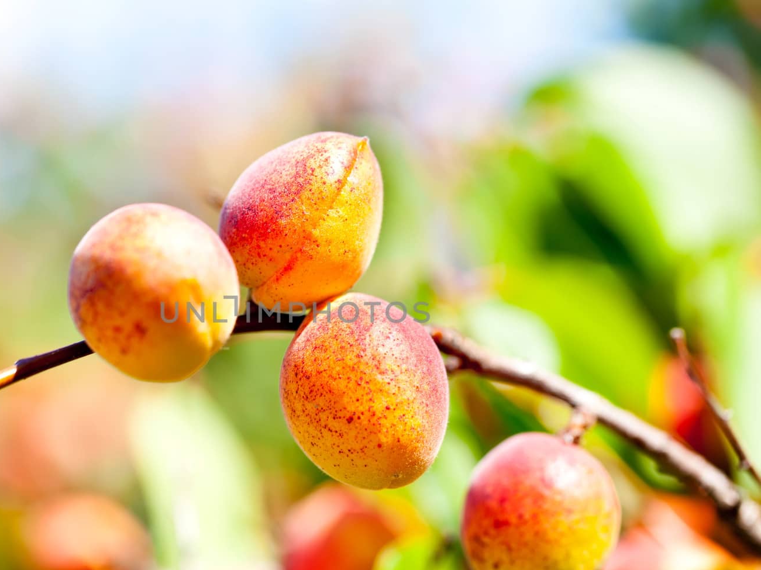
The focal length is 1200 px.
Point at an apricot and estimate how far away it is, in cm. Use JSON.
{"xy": [364, 392], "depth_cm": 28.2}
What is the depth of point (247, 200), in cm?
29.5
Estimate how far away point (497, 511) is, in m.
0.321
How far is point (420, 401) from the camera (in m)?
0.285
